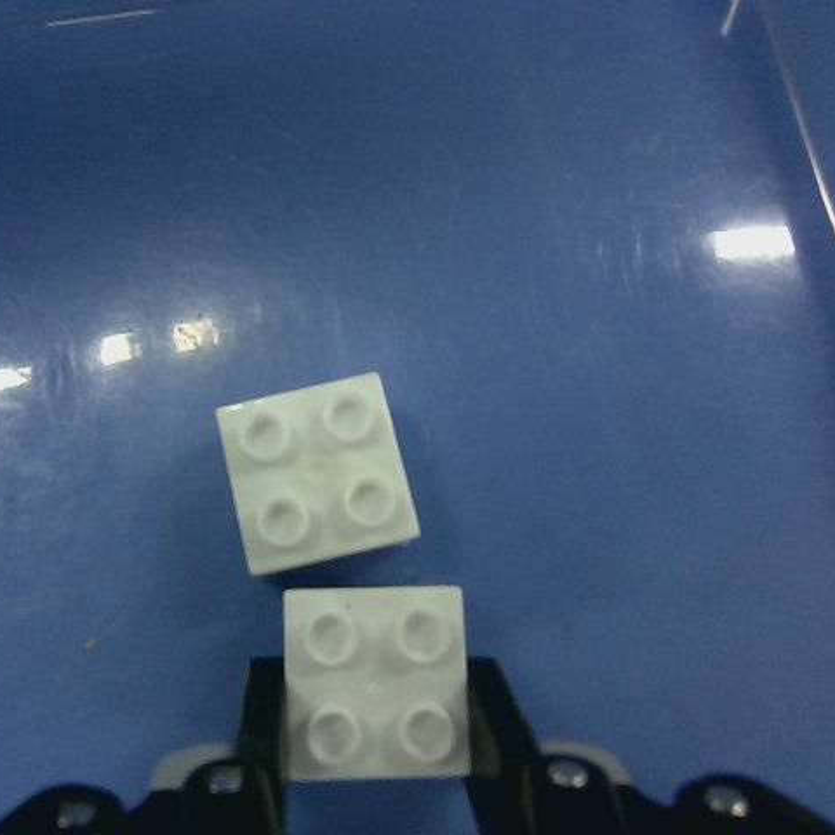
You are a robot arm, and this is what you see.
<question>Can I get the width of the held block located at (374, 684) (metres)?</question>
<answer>That'd be about 0.032m.</answer>
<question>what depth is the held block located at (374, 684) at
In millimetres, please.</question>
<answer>Depth: 141mm.</answer>
